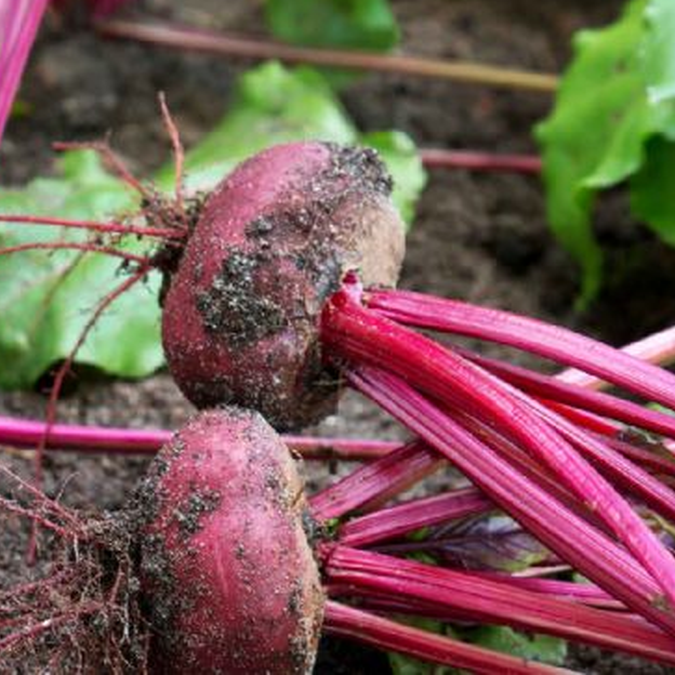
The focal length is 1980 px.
How long is it, the beet with soil on it at <276, 277>? Tell me briefly.
7.1 centimeters end to end.
